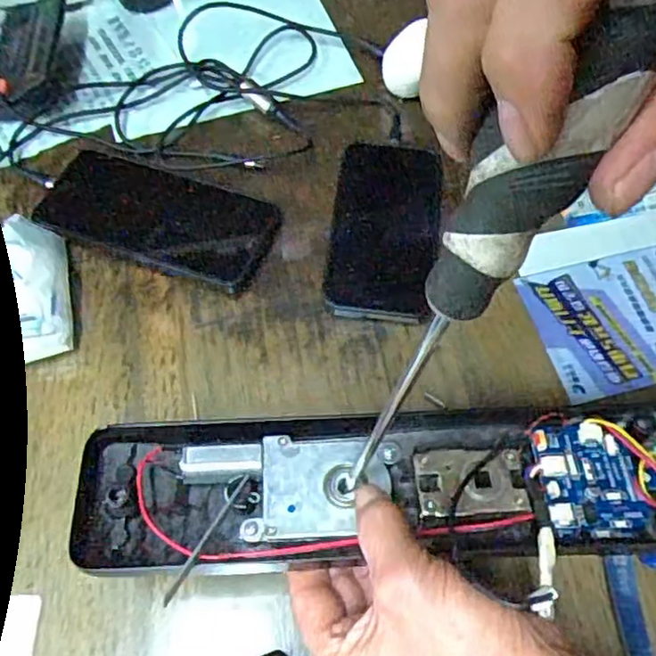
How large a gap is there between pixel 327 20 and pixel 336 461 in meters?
0.422

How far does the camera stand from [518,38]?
0.432 feet

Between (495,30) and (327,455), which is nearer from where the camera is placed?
(495,30)

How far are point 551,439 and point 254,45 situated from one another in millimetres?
442

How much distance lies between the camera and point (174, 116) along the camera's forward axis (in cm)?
53.7

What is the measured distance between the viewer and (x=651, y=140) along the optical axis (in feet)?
0.504

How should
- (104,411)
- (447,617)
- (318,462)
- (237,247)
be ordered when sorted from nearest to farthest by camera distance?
(447,617) → (318,462) → (104,411) → (237,247)

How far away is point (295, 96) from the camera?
53.4 centimetres

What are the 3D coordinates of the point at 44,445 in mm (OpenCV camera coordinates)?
(-181, 75, 415)

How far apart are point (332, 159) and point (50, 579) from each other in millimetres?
343

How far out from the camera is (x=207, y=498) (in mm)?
335

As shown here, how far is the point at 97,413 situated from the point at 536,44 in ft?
1.208

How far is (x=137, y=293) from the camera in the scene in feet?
1.515

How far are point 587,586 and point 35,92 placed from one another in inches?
21.40

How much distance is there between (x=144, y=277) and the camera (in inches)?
18.30

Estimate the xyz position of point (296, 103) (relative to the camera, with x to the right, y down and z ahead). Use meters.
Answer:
(-0.026, -0.183, 0.530)

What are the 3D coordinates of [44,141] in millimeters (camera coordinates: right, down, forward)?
(-231, -152, 527)

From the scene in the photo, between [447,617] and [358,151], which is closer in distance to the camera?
[447,617]

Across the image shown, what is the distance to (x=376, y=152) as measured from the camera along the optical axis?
49.6 centimetres

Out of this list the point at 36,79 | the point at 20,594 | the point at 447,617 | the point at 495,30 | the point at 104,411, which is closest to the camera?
the point at 495,30

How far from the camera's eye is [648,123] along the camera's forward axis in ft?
0.501

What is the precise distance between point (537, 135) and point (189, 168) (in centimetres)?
39.3

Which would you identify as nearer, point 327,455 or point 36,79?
point 327,455
